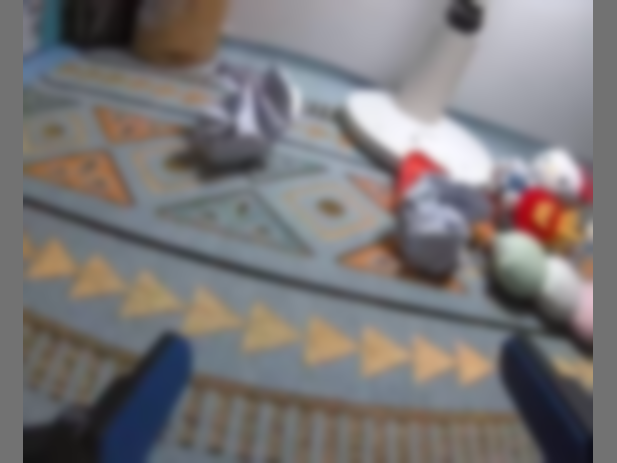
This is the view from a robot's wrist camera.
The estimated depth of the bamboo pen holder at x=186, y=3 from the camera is 27.7 cm.
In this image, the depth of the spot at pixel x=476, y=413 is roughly 15.0 cm.
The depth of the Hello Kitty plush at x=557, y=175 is 23.3 cm.
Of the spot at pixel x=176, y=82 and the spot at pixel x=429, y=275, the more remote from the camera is the spot at pixel x=176, y=82.
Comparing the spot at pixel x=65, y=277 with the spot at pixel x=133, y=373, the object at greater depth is the spot at pixel x=65, y=277.
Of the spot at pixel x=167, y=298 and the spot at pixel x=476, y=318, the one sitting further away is the spot at pixel x=476, y=318.
